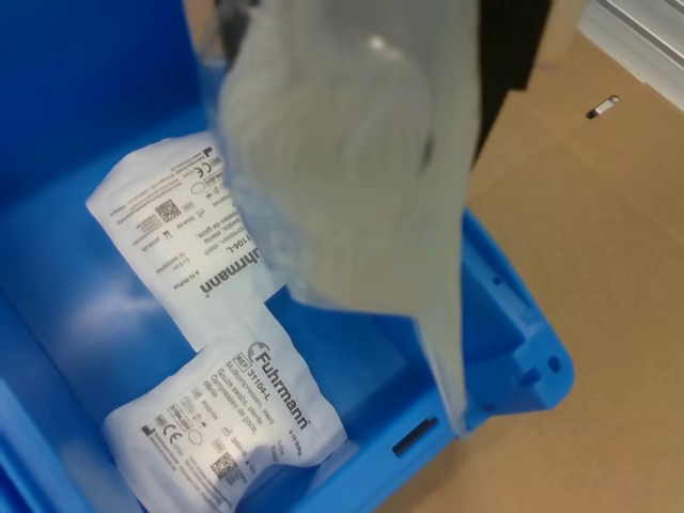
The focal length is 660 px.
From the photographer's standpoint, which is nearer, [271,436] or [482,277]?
[482,277]

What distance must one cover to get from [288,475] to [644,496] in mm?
160

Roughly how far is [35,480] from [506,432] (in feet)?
0.679

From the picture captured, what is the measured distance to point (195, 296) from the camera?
280mm

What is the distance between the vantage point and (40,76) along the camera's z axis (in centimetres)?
27.6

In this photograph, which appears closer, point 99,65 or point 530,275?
point 99,65

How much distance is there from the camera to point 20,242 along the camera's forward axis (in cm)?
30.5

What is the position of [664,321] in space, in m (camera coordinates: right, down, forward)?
(0.162, 0.033, 0.338)

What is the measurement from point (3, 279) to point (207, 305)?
3.79 inches

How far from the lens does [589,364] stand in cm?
32.5

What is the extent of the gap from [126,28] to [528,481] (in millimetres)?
266

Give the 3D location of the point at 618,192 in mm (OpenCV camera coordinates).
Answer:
(153, -35, 373)

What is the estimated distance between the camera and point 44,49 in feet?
0.876

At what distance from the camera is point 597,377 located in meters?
0.322

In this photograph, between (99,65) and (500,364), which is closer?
(500,364)

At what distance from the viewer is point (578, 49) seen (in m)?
0.422

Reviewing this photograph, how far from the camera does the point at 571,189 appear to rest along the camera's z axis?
372 millimetres

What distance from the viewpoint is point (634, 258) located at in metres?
0.354

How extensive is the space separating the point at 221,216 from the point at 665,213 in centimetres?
24.3

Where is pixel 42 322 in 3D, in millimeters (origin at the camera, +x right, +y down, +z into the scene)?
(-132, 29, 291)

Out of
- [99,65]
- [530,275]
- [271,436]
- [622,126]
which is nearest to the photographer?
[271,436]

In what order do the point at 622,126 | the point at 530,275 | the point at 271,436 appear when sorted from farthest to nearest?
the point at 622,126, the point at 530,275, the point at 271,436

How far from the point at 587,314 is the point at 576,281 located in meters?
0.019
